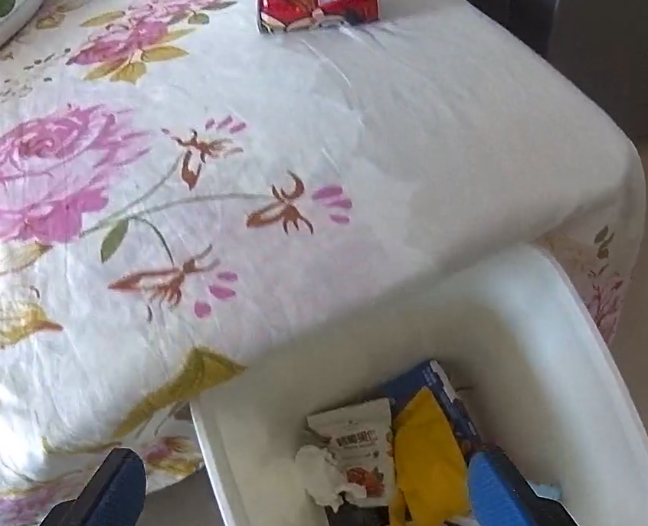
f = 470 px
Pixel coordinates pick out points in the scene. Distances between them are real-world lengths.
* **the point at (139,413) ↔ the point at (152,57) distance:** 0.26 m.
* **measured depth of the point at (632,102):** 0.49 m.
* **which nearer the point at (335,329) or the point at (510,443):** The point at (335,329).
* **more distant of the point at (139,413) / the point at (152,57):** The point at (152,57).
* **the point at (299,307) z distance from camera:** 0.20 m.
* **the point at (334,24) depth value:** 0.30 m.
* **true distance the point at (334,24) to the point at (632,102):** 0.43 m.
